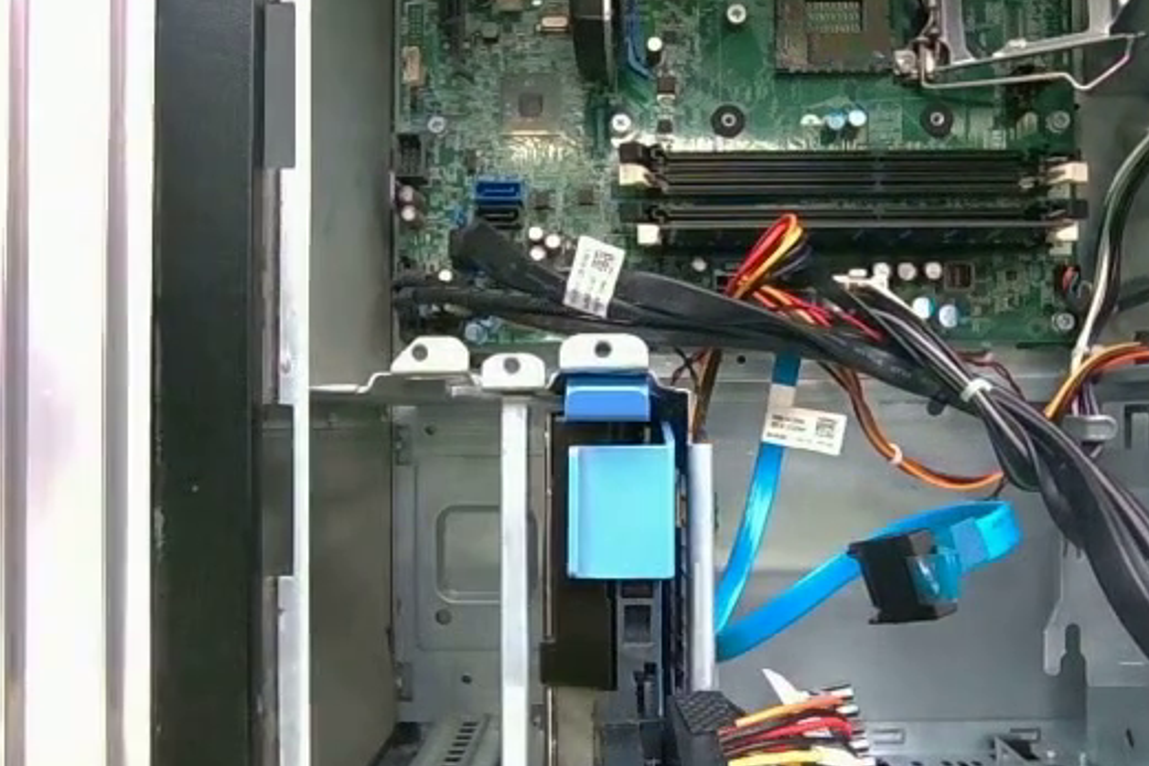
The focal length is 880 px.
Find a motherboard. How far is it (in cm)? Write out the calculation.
Position in the image: (660, 54)
Endpoints: (398, 100), (1075, 100)
Size in pixels = 1075 − 398 = 677 px
Real size ≈ 24.4 cm
Distance = focal length × real size ÷ size in pixels = 880 × 24.4 ÷ 677 = 31.7 cm
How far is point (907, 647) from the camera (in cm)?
32.6
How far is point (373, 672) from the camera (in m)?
0.288
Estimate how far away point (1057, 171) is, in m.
0.296
